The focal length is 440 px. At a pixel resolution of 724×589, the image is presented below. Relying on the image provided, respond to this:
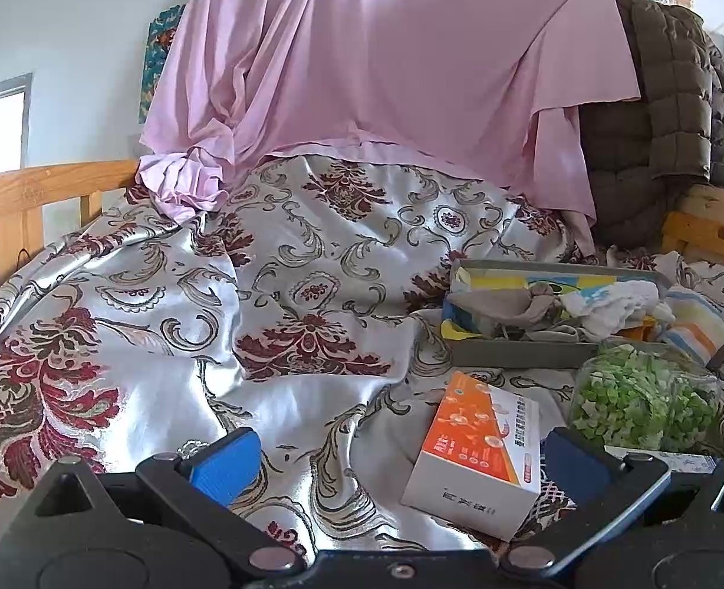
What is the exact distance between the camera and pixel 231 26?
1028mm

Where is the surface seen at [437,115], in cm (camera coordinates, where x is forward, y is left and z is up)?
(107.8, -18.9, 46.9)

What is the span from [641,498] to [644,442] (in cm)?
28.0

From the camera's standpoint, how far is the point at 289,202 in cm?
74.4

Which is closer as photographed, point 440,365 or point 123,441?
point 123,441

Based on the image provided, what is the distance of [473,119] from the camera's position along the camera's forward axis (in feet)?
3.57

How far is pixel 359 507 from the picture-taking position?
0.763ft

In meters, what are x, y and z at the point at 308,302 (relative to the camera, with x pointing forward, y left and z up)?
(0.570, 0.070, -0.010)

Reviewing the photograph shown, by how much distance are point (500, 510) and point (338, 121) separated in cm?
100.1

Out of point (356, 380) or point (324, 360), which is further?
point (324, 360)

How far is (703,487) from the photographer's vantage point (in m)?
0.07

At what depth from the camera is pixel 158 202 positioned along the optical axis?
698 millimetres

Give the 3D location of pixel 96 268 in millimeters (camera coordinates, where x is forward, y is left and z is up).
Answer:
(435, 301, 34)

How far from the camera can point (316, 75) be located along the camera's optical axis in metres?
1.05

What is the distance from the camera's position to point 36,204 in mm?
479

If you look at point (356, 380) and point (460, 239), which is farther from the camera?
point (460, 239)

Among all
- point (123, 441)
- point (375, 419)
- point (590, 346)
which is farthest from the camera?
point (590, 346)

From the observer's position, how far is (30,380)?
0.21 m

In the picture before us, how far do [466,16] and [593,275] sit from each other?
84.5 centimetres

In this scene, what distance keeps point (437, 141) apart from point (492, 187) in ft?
1.05

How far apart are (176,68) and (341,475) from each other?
1.17m

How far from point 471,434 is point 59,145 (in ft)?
4.81

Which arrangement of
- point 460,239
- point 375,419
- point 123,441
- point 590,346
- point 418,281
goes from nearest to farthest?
point 123,441 → point 375,419 → point 590,346 → point 418,281 → point 460,239
